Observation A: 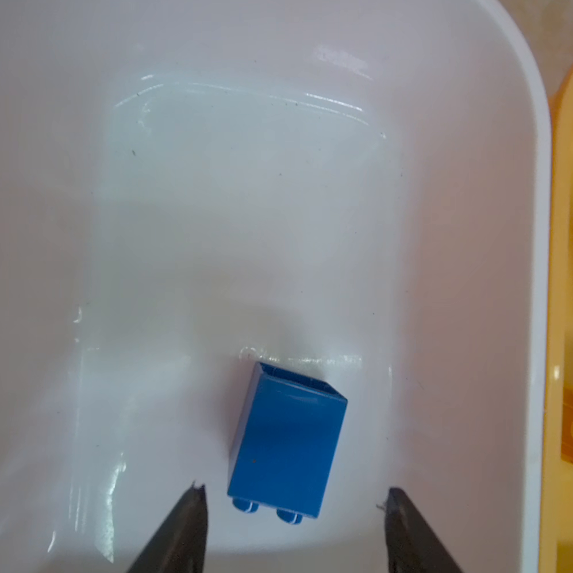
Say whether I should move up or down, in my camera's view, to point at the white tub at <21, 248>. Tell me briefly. In the picture, up.
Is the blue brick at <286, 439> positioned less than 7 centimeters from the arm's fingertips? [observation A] Yes
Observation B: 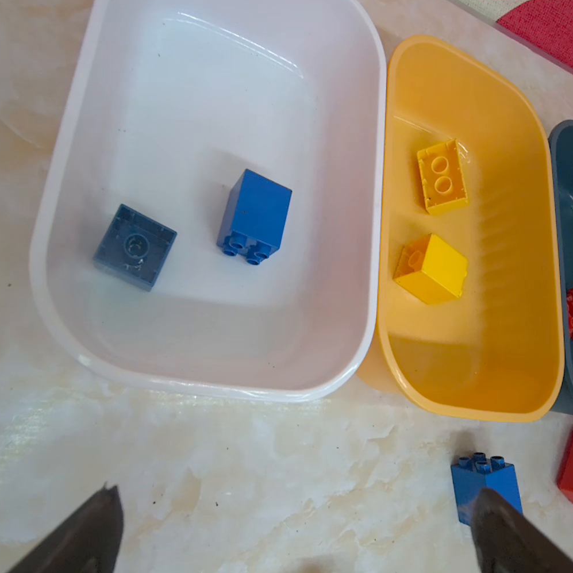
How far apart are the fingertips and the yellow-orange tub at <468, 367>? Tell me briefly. My estimate: 26.8 centimeters.
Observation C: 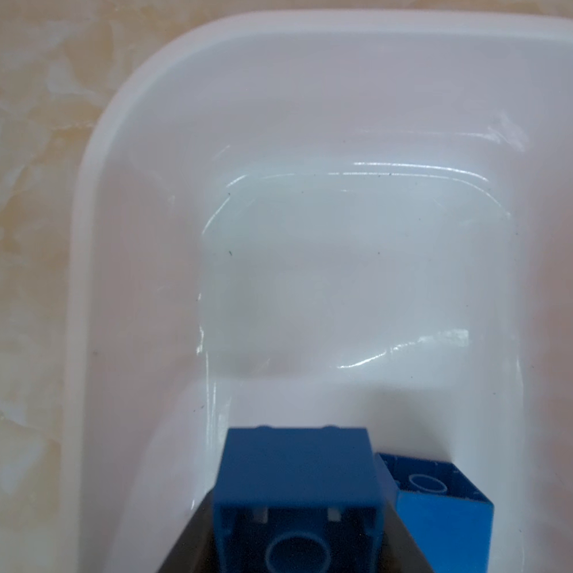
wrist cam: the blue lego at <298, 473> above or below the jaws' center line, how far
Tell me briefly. Go 1.8 centimeters up.
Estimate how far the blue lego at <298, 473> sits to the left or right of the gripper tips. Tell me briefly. 0.1 centimeters right or so.
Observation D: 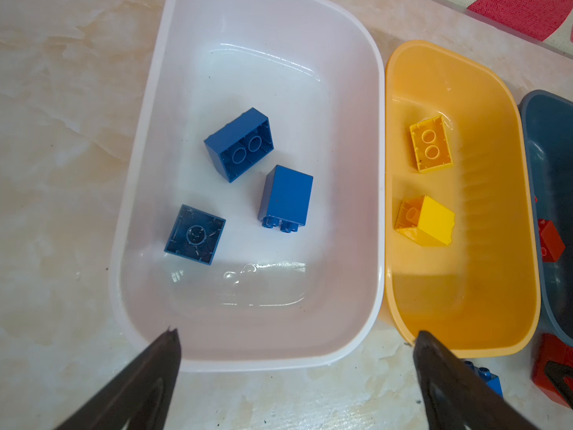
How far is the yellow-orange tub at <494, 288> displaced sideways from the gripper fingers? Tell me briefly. Just about 19.8 centimeters right.
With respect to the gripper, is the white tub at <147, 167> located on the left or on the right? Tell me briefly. Left, judging by the image.
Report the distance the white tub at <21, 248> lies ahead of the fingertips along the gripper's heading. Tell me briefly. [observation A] 4.9 centimeters along the approach axis.
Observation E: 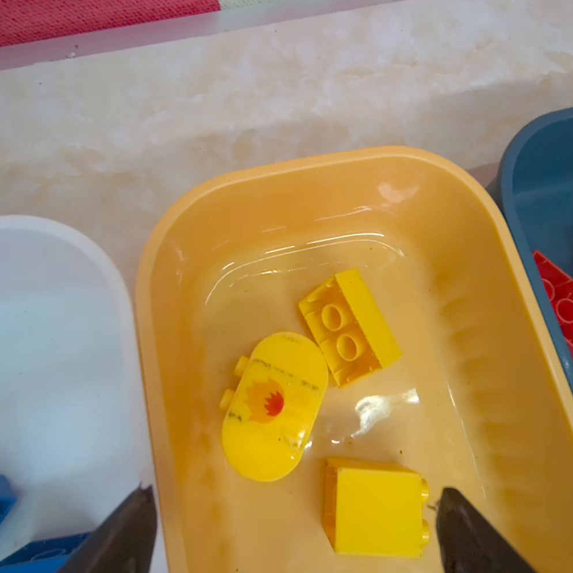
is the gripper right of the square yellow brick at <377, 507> No
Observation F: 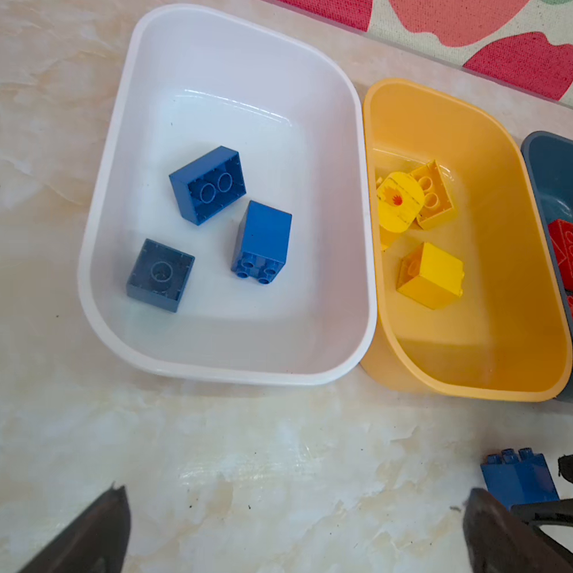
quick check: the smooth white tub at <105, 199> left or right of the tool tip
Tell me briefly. The smooth white tub at <105, 199>? left.
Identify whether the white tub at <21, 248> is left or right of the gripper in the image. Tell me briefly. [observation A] Confirmed: left.
